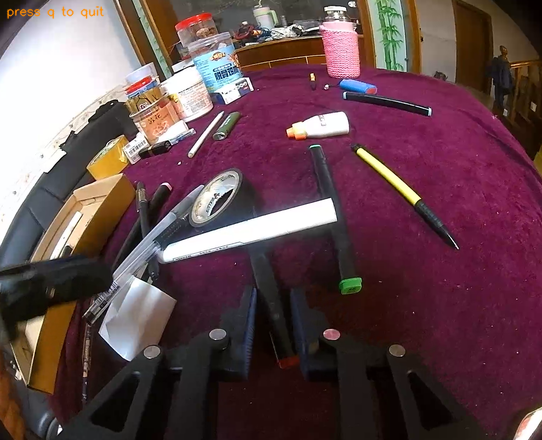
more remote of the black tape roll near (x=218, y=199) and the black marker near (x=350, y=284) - The black tape roll.
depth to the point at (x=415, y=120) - 9.2 inches.
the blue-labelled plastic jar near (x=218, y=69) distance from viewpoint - 15.2 inches.
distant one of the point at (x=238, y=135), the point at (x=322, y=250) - The point at (x=238, y=135).
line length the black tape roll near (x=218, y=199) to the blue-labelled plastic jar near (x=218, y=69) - 15.0 inches.
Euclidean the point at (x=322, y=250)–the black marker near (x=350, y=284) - 1.5 inches.
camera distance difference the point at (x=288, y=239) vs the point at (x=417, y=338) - 2.6 inches.
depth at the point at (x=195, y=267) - 6.3 inches.
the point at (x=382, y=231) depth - 5.6 inches.
